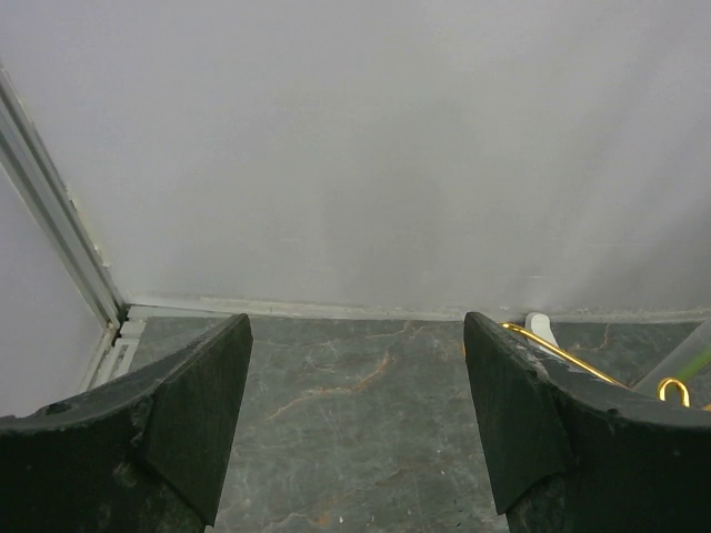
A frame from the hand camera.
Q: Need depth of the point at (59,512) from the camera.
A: 5.9 cm
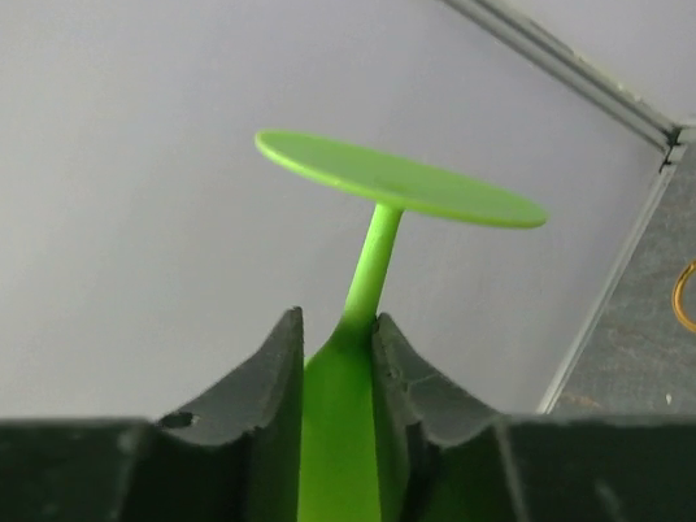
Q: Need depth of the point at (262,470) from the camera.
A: 6.9 cm
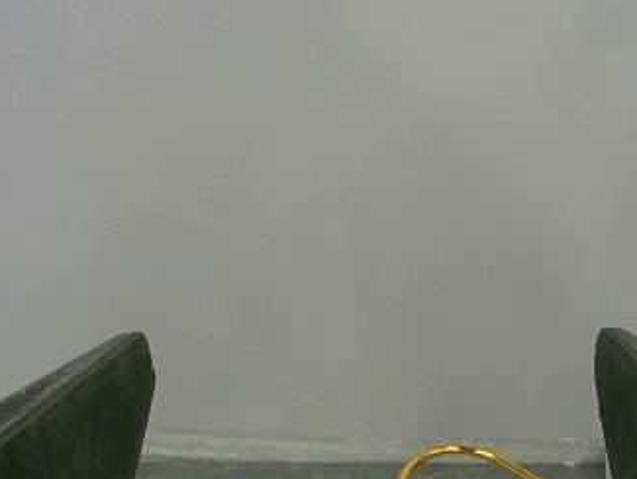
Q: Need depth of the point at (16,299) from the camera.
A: 63.9 cm
